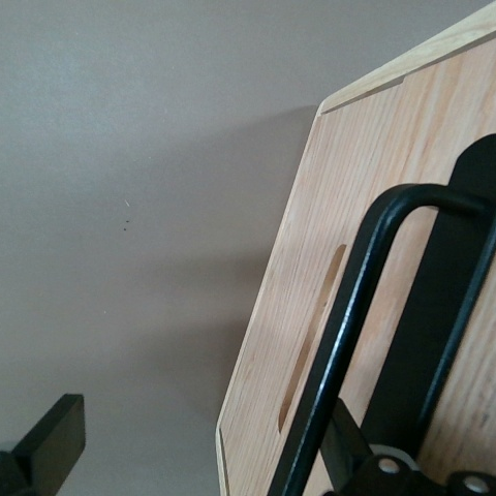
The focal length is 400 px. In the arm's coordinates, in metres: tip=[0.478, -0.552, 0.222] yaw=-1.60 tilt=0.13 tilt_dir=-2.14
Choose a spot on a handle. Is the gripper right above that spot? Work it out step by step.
Handle: at (349, 310)
Going straight down, the gripper lands at: (187, 256)
Offset right in the image: about 0.044 m
Offset up in the image: about 0.045 m (measured in the arm's xy plane; from this camera angle, the point appears below the landing spot)
Image right, in the arm's axes = (cos(yaw), sin(yaw)) = (cos(-1.60), sin(-1.60)) = (-0.029, -1.000)
Image up, in the arm's axes = (-sin(yaw), cos(yaw)) = (1.000, -0.029)
Move = offset right * image right + offset up * image up = 0.044 * (-0.029, -1.000) + 0.045 * (1.000, -0.029) = (0.044, -0.045) m
New position = tip + move = (0.478, -0.552) + (0.044, -0.045) = (0.522, -0.597) m
Length of the move = sqrt(0.044^2 + (-0.045)^2) = 0.063 m
Lined up (within 0.02 m)? 0.063 >= 0.02, so no
